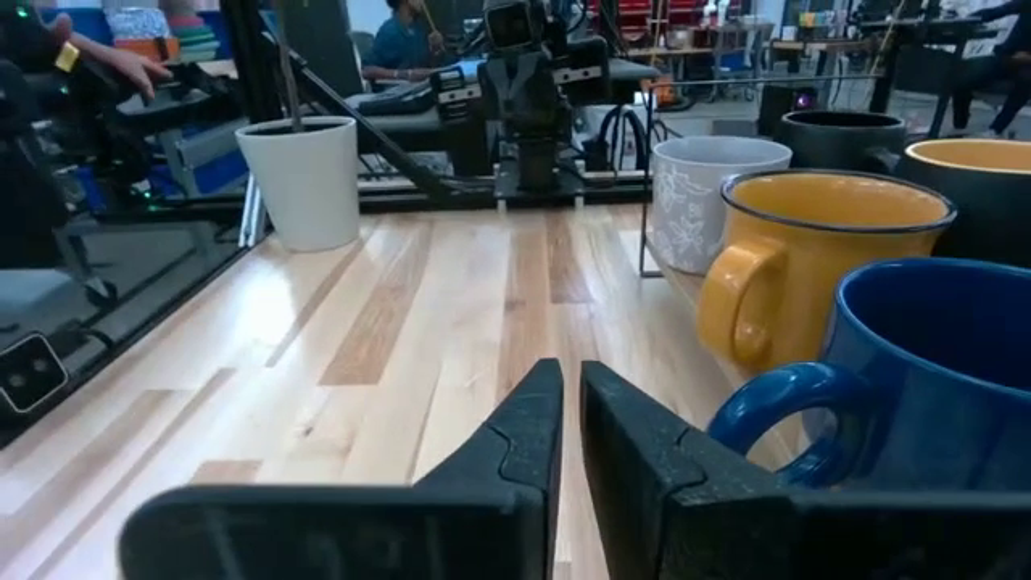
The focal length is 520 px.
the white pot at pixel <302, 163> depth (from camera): 0.599 m
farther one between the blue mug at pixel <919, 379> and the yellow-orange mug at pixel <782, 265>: The yellow-orange mug
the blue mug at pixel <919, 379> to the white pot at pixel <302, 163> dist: 0.604 m
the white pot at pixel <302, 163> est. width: 0.112 m
